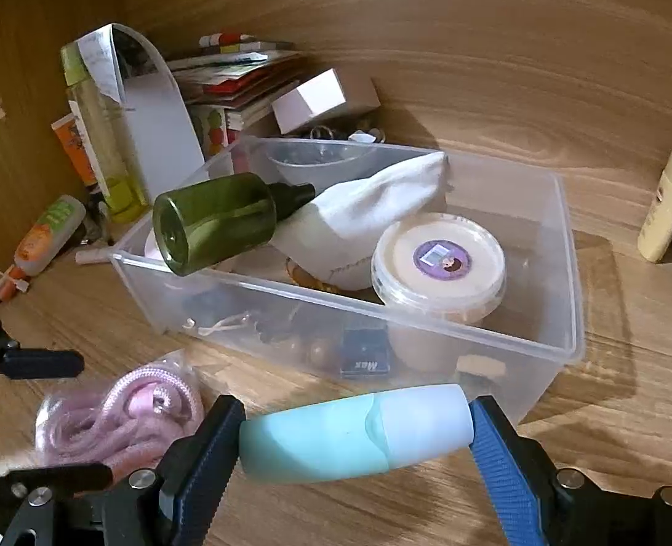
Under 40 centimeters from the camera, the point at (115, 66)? yep
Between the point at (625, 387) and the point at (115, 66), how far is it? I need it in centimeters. 40.4 centimeters
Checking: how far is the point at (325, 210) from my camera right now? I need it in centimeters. 19.8 centimeters
